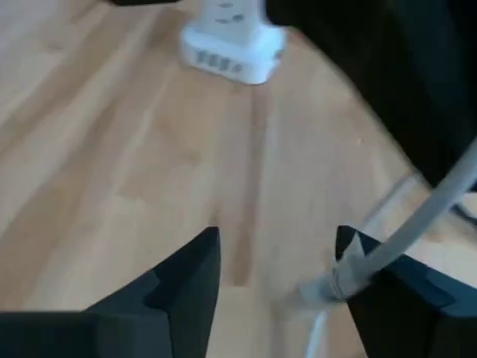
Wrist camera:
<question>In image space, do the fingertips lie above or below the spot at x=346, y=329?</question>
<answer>above</answer>
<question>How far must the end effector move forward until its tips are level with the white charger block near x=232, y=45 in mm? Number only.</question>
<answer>213</answer>
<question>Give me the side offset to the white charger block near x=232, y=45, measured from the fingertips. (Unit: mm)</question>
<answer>left: 26</answer>
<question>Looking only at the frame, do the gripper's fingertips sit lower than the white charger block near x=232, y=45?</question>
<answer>yes</answer>
